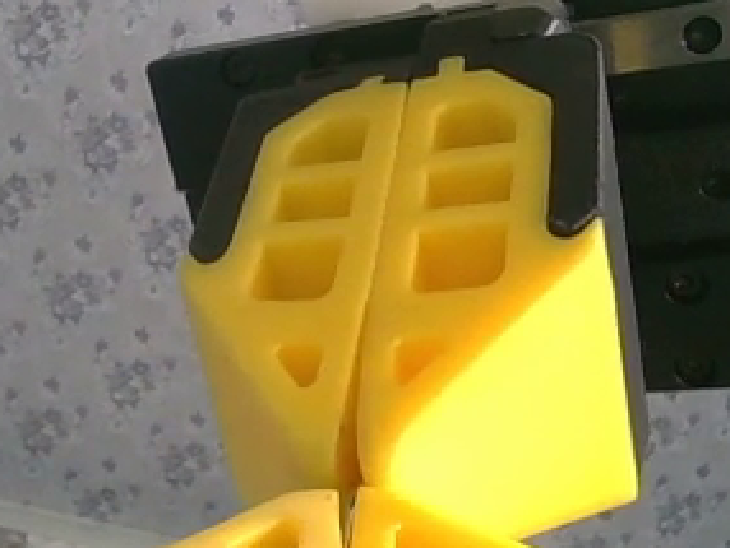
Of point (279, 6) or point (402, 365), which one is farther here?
point (279, 6)

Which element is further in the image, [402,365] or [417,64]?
[417,64]

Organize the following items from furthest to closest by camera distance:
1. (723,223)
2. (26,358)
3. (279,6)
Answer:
(26,358) → (279,6) → (723,223)

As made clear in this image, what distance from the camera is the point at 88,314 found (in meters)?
0.752

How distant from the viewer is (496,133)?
13.0 cm

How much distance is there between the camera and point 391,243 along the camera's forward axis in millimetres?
115

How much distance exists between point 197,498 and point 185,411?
8.9 cm

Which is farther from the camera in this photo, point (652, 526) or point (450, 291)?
point (652, 526)

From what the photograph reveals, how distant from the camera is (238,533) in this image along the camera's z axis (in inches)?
3.27

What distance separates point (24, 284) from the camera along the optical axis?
0.737m

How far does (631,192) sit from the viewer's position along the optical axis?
16.2cm

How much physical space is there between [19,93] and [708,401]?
56.5cm

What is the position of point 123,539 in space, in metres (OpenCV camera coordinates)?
(-0.192, 0.209, 0.812)

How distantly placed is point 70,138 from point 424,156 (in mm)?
598

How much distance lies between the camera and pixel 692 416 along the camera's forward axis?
31.83 inches

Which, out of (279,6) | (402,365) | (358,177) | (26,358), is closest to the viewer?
(402,365)

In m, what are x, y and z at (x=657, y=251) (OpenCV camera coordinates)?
(0.047, -0.004, 0.165)

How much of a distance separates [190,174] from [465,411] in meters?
0.089

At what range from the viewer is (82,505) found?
0.848 metres

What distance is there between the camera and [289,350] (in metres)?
0.108

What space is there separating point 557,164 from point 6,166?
0.636 meters

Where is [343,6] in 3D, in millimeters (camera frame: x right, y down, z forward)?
(-4, -48, 174)
